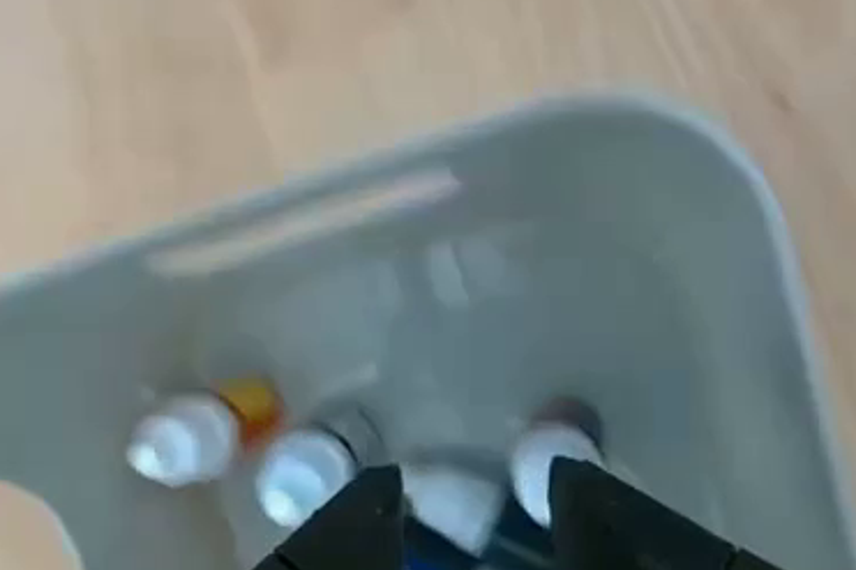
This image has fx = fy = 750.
What's the approach distance from the fingertips to the grey tray seen at (741,294)?

roughly 5.8cm

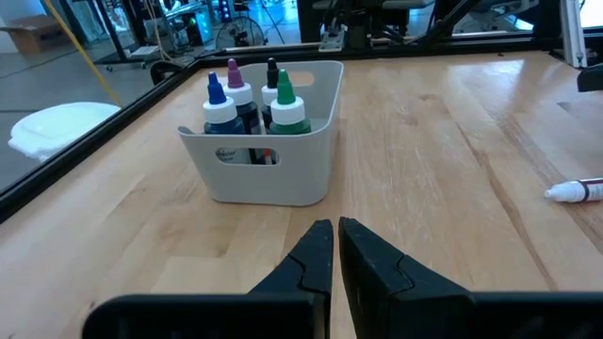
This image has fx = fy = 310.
What's the approach distance from the fingertips to the grey tray seen at (311,141)?

roughly 13.8cm

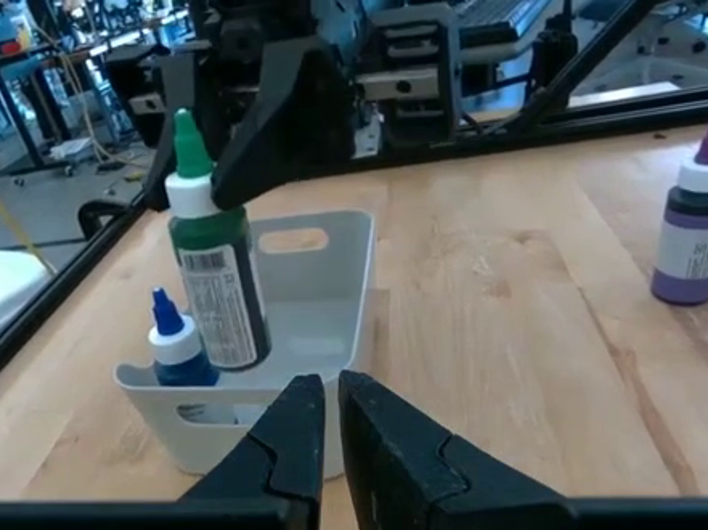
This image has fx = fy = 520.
What's the approach distance from the fingertips to the green food coloring bottle seen at (217,273)?

roughly 11.6cm

